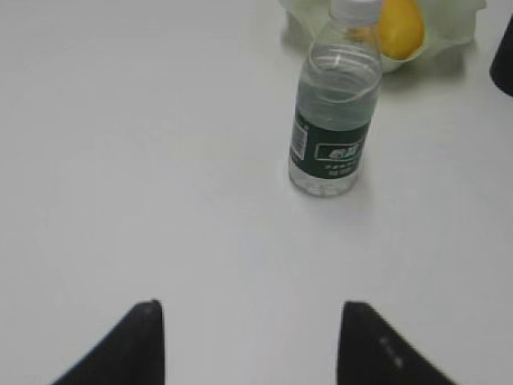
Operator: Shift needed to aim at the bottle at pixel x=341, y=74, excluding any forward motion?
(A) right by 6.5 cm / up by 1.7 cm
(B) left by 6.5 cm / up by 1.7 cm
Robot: A
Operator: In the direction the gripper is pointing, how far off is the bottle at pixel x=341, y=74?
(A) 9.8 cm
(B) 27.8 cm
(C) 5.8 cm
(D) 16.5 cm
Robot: B
